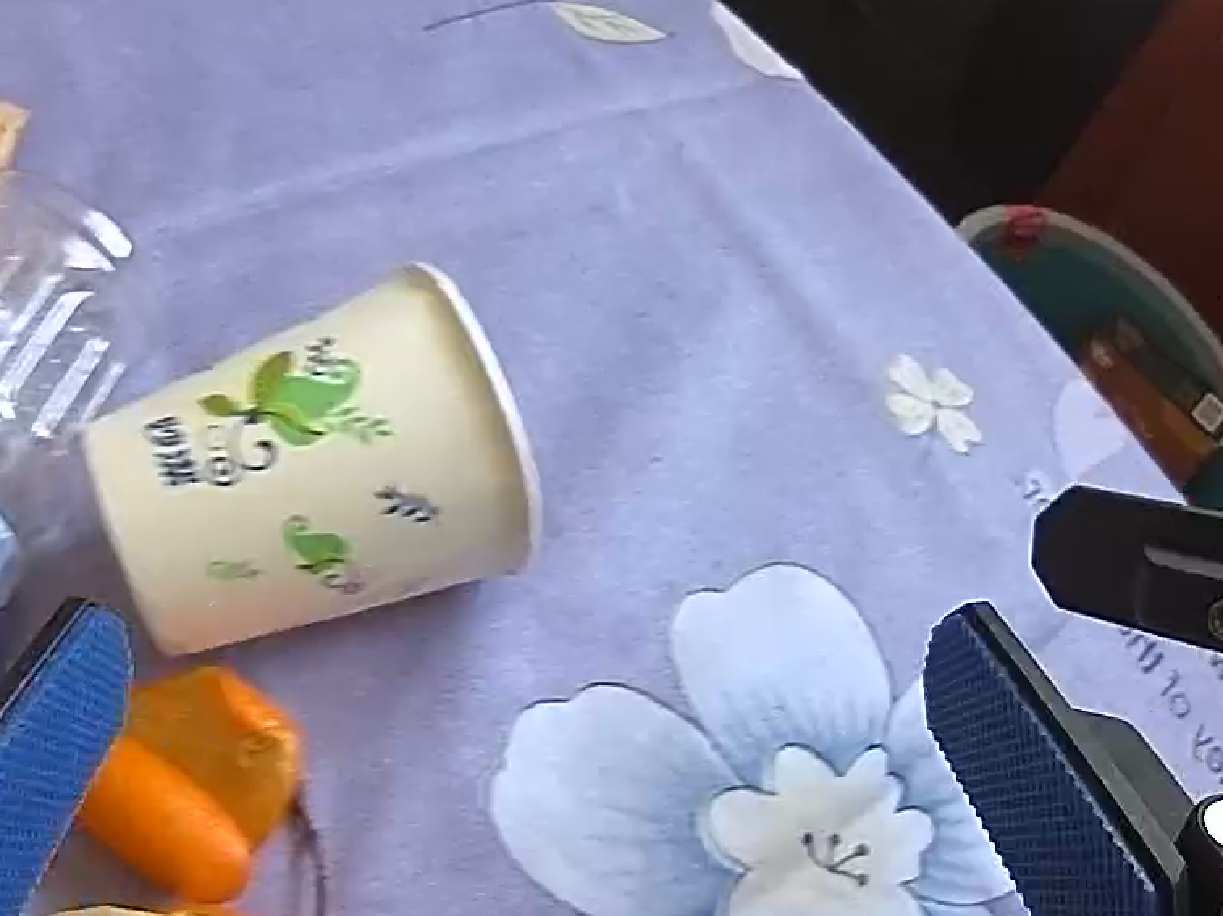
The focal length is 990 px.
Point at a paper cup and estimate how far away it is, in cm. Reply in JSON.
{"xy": [306, 453], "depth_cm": 18.2}
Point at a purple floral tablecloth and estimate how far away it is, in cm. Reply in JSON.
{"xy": [388, 65], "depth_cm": 35.3}
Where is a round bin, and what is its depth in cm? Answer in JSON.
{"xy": [1117, 293], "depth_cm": 49.9}
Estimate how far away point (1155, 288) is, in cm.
48.6
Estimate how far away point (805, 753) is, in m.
0.223
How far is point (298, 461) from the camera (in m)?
0.182
